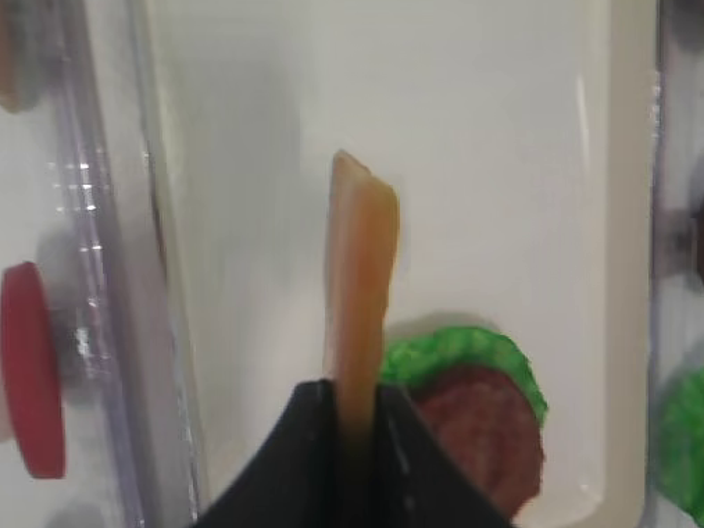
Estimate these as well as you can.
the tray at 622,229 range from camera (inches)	15
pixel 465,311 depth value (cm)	36
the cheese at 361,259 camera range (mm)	91
